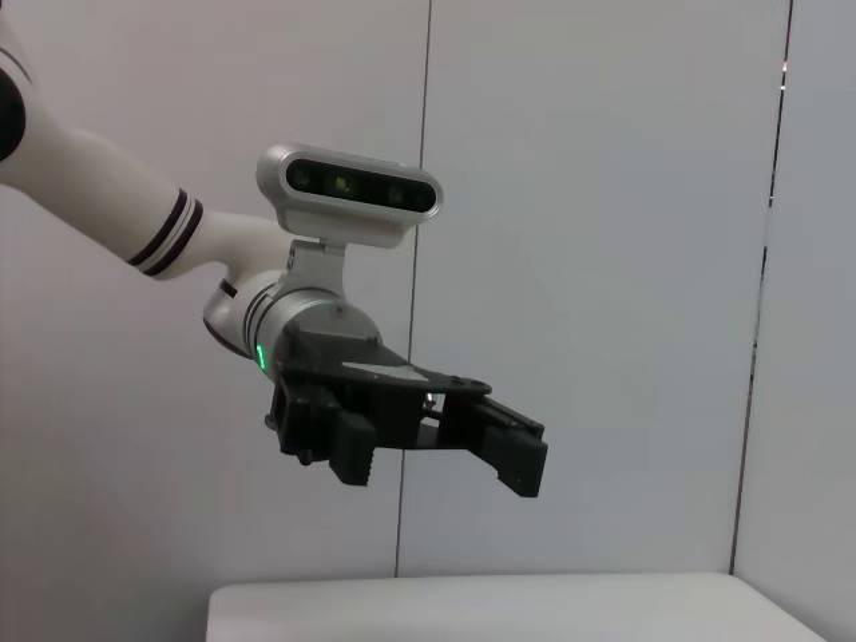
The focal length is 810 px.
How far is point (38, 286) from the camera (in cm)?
85.1
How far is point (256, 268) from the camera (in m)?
0.564
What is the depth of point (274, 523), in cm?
93.7
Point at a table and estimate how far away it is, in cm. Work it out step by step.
Position in the image: (507, 609)
Edges: (209, 607), (779, 607)
Apparent span = 779 - 209 = 570 px
True span ≈ 65.4 cm
Depth = focal length * true span / apparent span = 810 * 65.4 / 570 = 92.9 cm
